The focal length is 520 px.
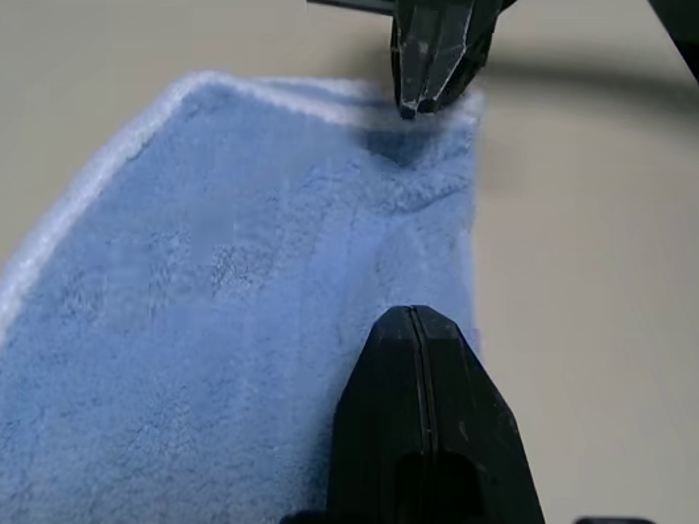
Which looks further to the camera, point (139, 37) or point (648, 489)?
point (139, 37)

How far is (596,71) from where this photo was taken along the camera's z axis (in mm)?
299

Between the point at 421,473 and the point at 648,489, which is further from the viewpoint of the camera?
the point at 648,489

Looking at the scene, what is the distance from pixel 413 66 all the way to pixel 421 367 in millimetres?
104

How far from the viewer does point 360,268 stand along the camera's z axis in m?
0.17

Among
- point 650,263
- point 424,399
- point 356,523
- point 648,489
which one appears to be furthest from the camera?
point 650,263

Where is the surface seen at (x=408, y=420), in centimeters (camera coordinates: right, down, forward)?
(1.0, 2.6, 8.4)

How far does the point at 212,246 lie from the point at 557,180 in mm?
155

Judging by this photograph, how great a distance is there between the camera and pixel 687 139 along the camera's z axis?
0.847ft

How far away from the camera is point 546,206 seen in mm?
220

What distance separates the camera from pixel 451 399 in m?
0.09

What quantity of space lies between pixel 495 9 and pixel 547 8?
0.22m

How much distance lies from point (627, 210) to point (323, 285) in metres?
0.14

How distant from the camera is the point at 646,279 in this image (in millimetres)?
195

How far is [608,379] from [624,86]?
199 millimetres

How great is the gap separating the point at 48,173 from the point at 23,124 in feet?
0.14

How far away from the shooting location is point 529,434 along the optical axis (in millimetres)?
153

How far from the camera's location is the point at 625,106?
0.28 m

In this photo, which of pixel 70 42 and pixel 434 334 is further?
pixel 70 42

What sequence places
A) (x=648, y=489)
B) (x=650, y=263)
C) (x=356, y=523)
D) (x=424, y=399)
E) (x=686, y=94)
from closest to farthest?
(x=356, y=523) < (x=424, y=399) < (x=648, y=489) < (x=650, y=263) < (x=686, y=94)

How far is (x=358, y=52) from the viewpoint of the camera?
11.64 inches

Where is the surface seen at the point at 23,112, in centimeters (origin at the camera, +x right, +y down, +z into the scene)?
(-15.6, -7.1, 25.0)

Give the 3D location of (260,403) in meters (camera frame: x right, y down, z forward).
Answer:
(-0.024, 0.039, 0.142)
